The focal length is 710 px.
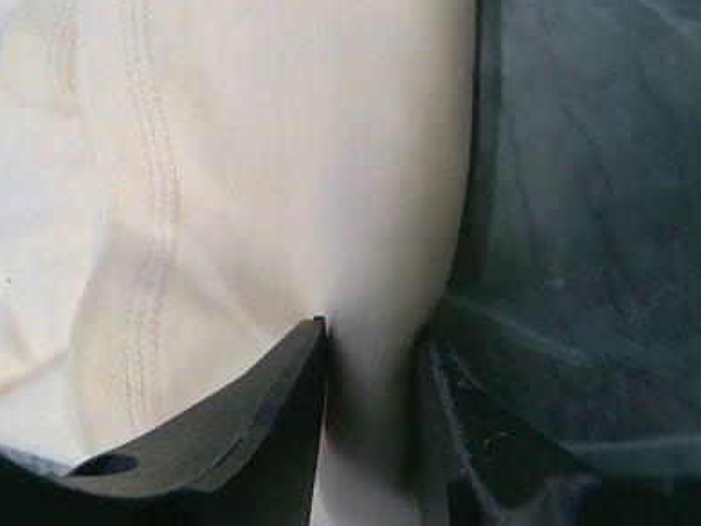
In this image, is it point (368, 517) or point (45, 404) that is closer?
point (368, 517)

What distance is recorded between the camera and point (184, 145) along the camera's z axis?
16.7cm

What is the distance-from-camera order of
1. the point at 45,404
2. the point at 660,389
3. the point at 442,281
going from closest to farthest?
the point at 660,389 < the point at 442,281 < the point at 45,404

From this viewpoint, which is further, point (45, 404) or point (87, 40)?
point (45, 404)

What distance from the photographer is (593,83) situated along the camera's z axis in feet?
0.43

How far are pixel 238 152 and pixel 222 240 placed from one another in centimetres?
2.1

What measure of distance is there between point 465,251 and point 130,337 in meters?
0.08

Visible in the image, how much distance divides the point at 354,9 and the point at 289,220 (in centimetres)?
4.6

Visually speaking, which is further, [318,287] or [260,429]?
[318,287]

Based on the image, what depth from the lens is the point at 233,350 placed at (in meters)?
0.16

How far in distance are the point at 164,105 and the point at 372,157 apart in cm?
5.8

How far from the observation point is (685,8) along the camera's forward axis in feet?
0.40

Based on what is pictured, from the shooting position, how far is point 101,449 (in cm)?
16.9

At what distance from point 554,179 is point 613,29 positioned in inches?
1.17

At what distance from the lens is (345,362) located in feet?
0.48

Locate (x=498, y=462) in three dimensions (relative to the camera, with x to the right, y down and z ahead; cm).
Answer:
(1.7, 2.2, 7.8)

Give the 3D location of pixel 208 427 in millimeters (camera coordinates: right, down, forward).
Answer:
(-18, 21, 90)

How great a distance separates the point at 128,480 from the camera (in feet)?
0.23

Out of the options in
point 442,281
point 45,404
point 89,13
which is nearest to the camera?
point 442,281

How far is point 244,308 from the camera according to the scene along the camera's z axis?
162mm

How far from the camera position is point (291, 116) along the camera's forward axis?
15.1 centimetres

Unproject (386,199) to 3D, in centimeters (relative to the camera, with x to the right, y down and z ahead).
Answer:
(0.7, -1.3, 13.9)

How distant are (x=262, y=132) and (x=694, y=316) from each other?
9.5 cm
